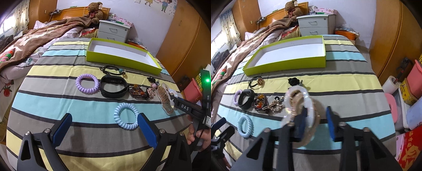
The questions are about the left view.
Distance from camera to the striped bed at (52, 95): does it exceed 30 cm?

nope

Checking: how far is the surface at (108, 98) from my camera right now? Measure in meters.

roughly 0.162 m

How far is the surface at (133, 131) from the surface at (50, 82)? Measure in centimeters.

roughly 20.2 cm

